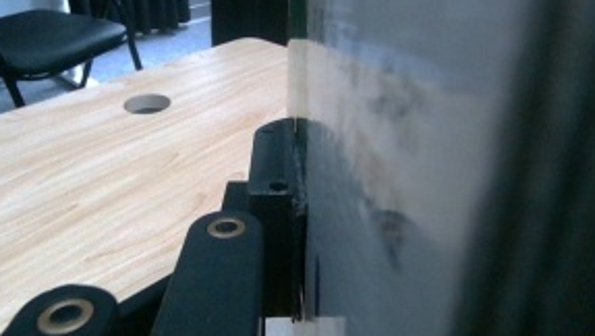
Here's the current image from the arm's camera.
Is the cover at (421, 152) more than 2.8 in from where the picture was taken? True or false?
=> False.
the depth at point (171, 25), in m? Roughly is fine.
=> The camera is 2.45 m from point (171, 25).
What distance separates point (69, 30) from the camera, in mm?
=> Its depth is about 1167 mm.
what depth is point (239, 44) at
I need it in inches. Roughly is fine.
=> 26 in, roughly.
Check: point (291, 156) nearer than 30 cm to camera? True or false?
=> True.
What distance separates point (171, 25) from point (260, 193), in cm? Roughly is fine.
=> They're about 258 cm apart.
